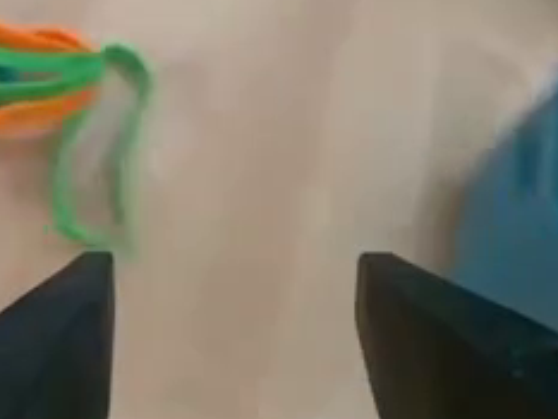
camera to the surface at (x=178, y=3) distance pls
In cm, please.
28.6
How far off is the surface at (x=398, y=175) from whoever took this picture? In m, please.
0.301
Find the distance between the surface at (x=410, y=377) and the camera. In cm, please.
9.5
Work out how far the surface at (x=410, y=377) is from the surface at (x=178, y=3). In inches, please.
8.7
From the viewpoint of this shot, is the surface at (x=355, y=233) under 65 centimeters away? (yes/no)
yes
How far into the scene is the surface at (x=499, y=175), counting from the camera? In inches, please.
11.1
